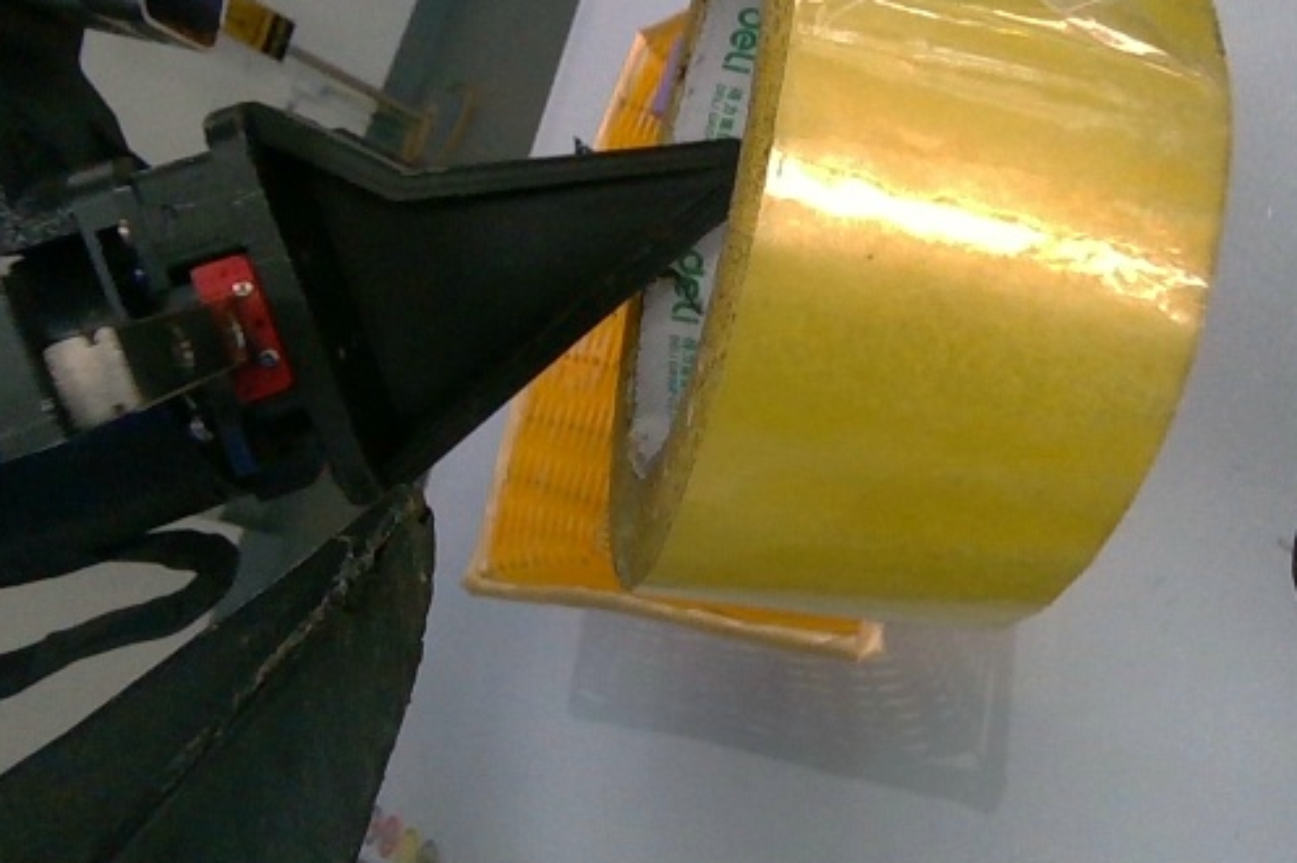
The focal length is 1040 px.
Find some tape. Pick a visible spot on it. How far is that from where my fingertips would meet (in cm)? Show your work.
Where the fingertips would meet: pixel (861, 520), depth ≈ 10.0 cm
Tape: pixel (898, 393), depth ≈ 9.4 cm
Forward = object depth - fingertip depth = 9.4 - 10.0 = -0.6 cm
Right of the fingertips ≈ 0.3 cm
Down from the fingertips ≈ -1.3 cm
Distance = √(forward² + right² + down²) = √((-0.6)² + 0.3² + (-1.3)²) = 1.5 cm
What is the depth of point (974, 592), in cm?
10.8
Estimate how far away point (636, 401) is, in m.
0.162
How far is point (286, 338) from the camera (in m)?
0.131
